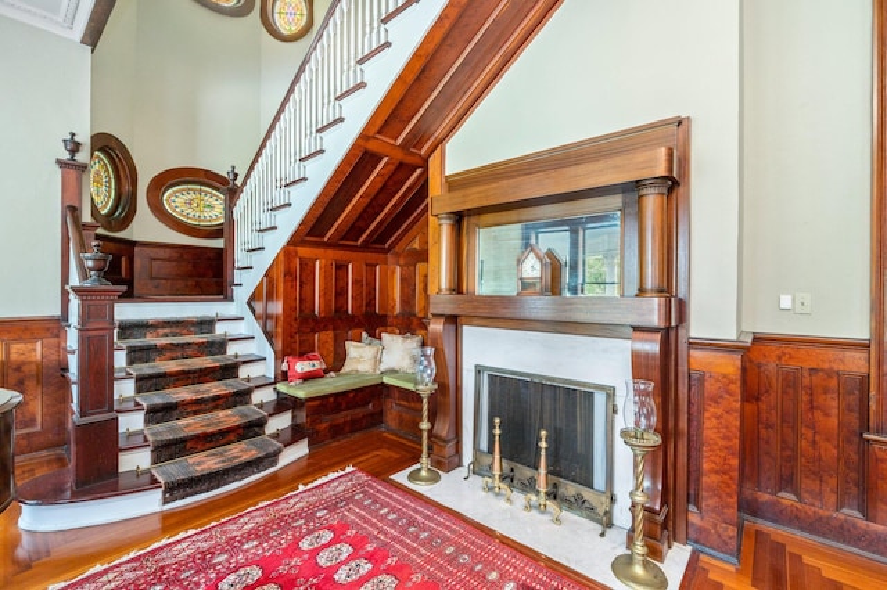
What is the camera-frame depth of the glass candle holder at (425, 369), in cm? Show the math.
Opposite edges: (426, 345), (425, 387)
Actual size parallel to the image plane: about 28.7 cm
Size in the image = sqrt((426 - 425)^2 + (387 - 345)^2) = 42 px
Focal length: about 390 px
Depth = focal length * actual size / size in the image = 390 * 28.7 / 42 = 266.5 cm
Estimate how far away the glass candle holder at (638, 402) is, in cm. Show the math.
Opposite edges: (640, 379), (640, 431)
Actual size parallel to the image plane: about 24.4 cm
Size in the image = 431 - 379 = 52 px
Depth = focal length * actual size / size in the image = 390 * 24.4 / 52 = 183.0 cm
